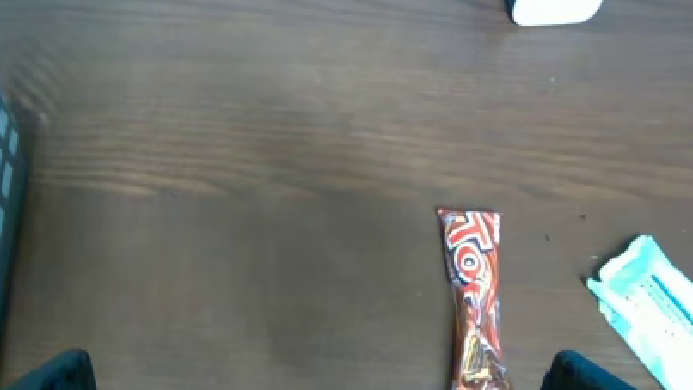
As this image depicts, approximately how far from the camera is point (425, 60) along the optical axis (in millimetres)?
535

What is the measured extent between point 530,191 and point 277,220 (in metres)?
0.211

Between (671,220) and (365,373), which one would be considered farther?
(671,220)

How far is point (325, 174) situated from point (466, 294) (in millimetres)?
151

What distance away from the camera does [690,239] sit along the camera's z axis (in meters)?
0.463

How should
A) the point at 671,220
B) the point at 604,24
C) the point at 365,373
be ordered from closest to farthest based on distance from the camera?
the point at 365,373 < the point at 671,220 < the point at 604,24

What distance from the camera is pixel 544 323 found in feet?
1.384

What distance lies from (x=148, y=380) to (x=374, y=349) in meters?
0.159

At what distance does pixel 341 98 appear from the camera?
1.666 feet

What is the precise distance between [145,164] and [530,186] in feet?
1.064

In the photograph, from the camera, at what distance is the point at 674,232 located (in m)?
0.464

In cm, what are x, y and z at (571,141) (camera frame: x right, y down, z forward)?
(19.7, -4.7, 50.0)

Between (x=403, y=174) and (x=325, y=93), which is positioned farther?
(x=325, y=93)

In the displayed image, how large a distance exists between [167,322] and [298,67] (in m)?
0.258

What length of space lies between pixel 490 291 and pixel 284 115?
22.8 centimetres

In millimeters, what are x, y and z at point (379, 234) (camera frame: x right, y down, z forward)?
(25, 31, 446)

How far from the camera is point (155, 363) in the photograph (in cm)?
38.8

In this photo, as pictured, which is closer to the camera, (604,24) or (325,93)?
(325,93)

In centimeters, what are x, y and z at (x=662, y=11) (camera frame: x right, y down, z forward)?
(32.6, -19.0, 58.7)

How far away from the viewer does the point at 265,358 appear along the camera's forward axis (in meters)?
0.395

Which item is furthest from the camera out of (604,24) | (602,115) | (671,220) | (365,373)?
(604,24)

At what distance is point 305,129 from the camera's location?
48.9cm

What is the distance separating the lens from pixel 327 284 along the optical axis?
1.391ft
